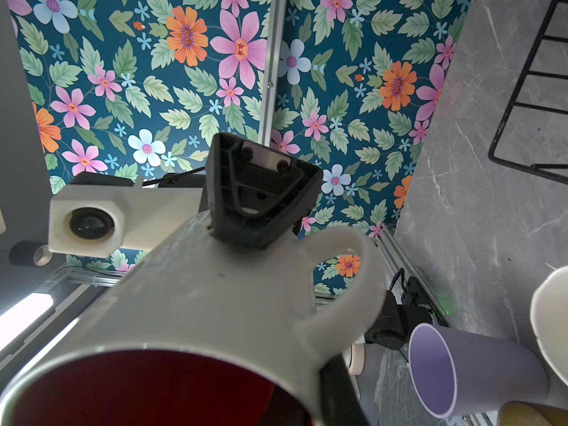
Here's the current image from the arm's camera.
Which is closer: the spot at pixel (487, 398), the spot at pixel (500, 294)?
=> the spot at pixel (487, 398)
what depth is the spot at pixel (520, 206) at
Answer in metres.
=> 0.291 m
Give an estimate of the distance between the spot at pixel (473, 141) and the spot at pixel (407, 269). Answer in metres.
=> 0.291 m
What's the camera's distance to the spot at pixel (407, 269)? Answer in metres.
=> 0.537 m
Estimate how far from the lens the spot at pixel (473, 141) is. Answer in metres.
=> 0.387 m
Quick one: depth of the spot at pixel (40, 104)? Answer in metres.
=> 0.634 m
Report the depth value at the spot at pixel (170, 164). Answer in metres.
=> 0.676 m
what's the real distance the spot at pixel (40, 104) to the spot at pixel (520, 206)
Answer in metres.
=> 0.989 m
